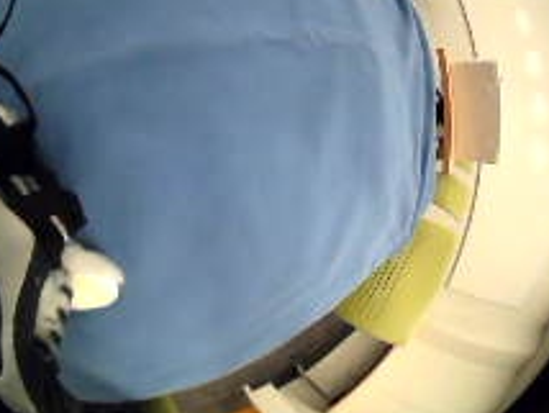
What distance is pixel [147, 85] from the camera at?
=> The depth is 5.8 cm.
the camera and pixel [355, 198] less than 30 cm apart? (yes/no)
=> Yes
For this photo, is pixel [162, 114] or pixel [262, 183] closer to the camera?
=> The nearer one is pixel [162, 114].
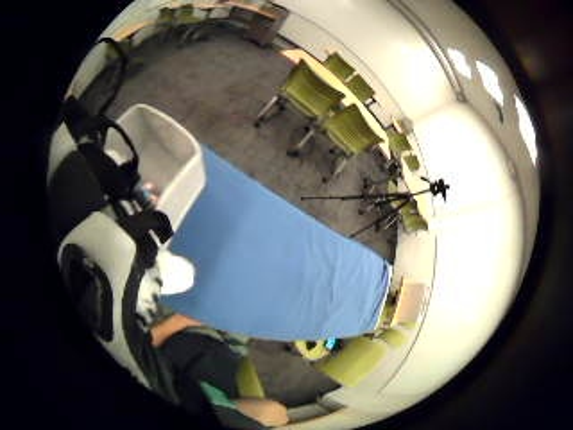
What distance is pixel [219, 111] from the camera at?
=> The depth is 121.9 cm.
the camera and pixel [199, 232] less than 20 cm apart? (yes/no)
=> No
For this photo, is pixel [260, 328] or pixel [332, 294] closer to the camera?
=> The nearer one is pixel [260, 328].
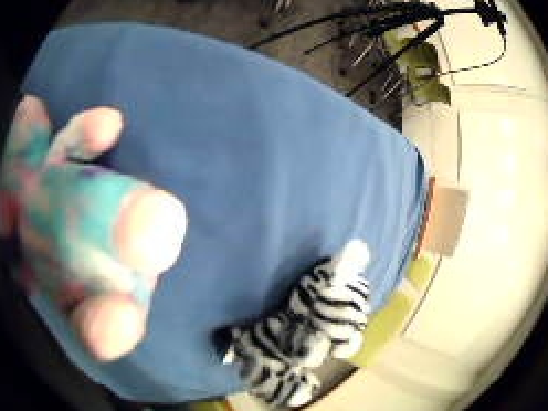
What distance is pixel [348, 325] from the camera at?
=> The depth is 11.0 cm.
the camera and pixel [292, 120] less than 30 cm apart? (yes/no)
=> Yes
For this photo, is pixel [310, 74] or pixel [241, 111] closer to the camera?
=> The nearer one is pixel [241, 111].
